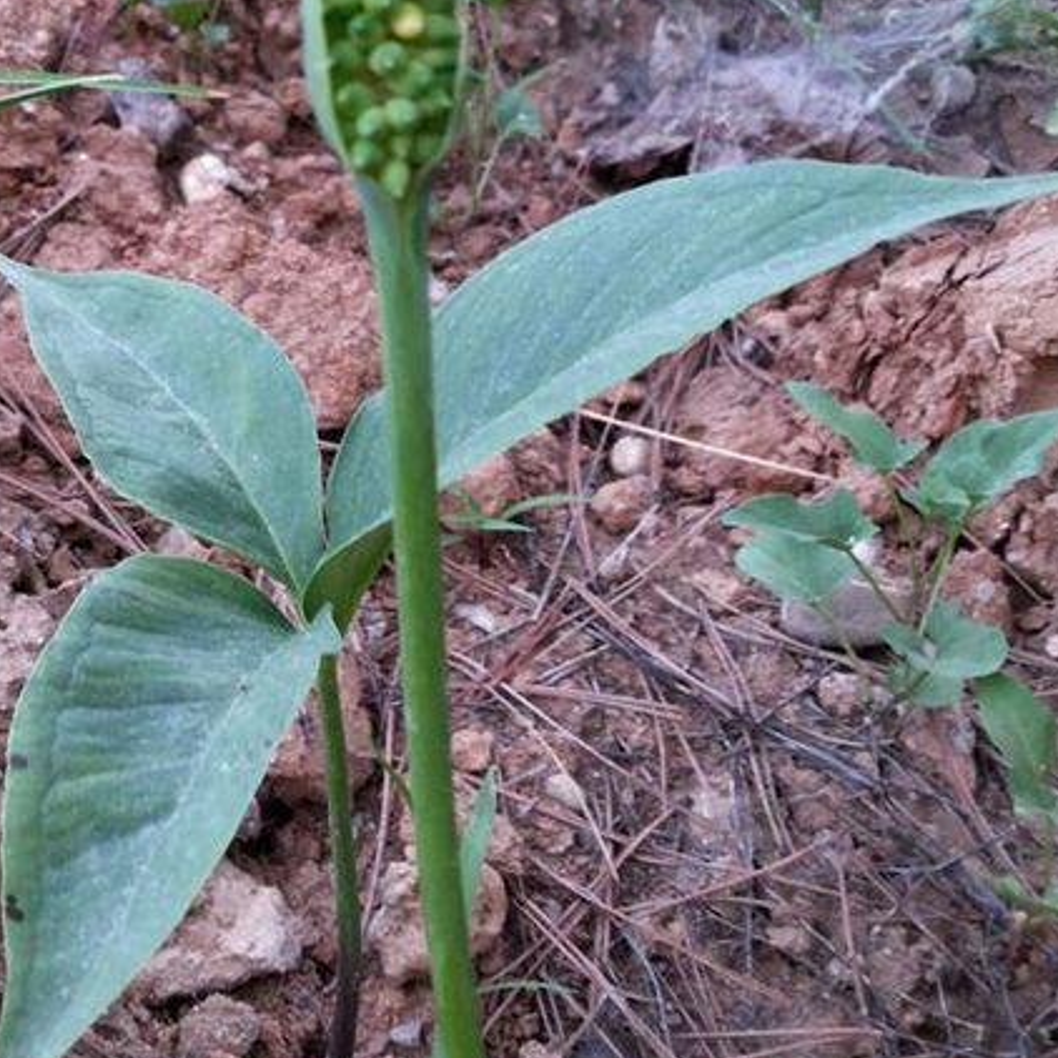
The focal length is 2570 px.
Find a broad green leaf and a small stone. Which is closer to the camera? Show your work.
Broad green leaf: at (630, 304), depth ≈ 27.9 cm
Small stone: at (226, 941), depth ≈ 35.7 cm
Compare the depths: 27.9 < 35.7
Answer: broad green leaf
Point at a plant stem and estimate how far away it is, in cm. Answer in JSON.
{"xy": [344, 961], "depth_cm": 31.7}
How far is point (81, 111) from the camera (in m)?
0.49
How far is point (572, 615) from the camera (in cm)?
43.2
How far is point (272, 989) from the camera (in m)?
0.36
